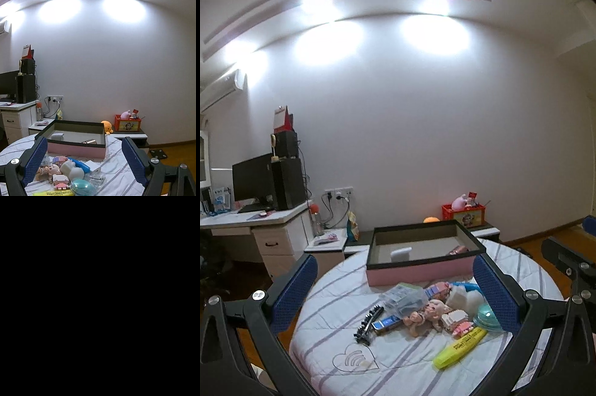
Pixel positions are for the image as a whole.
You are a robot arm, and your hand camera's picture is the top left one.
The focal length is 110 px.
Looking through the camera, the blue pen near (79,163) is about 0.293 metres away.
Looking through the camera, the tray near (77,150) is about 0.371 metres away.
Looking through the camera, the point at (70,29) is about 1.423 metres away.
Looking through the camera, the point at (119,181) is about 0.254 metres away.
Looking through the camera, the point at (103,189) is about 0.226 metres away.
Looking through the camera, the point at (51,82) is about 1.505 metres away.
